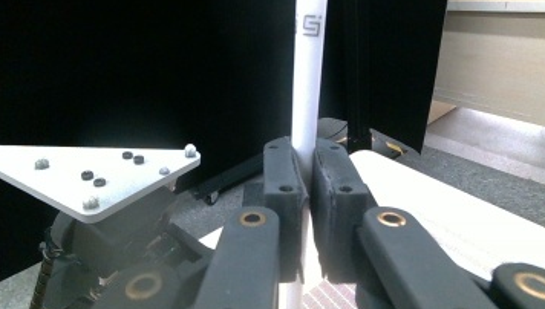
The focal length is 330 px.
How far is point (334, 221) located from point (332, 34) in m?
1.547

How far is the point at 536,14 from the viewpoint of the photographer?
1.166 metres

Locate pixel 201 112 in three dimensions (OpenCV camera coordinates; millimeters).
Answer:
(-286, -171, 1337)

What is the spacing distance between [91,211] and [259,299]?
4.04 inches

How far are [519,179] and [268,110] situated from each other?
1.128 m

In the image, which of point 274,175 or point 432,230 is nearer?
point 274,175

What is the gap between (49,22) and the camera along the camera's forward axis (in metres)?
0.933

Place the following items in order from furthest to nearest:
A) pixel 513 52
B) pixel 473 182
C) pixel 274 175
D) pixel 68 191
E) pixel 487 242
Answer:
pixel 473 182 → pixel 513 52 → pixel 487 242 → pixel 68 191 → pixel 274 175

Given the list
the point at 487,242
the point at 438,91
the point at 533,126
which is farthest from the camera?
the point at 533,126

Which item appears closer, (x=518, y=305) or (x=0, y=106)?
(x=518, y=305)

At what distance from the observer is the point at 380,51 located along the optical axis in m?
1.385

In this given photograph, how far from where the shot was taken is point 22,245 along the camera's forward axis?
116.2 cm

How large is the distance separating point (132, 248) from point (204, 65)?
118.3cm

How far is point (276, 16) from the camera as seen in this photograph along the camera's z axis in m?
1.356

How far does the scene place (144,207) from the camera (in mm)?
159

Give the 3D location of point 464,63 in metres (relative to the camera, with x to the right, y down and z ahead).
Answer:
(0.852, -0.404, 1.455)

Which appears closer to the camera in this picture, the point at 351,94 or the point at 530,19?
the point at 530,19

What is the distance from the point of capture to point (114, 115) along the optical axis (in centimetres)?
114.4

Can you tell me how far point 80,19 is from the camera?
0.973m

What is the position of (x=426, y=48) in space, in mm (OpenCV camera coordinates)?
(570, -395, 1216)

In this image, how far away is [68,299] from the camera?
146 mm

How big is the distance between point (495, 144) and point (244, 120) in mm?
1267

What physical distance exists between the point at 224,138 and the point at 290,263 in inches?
54.88
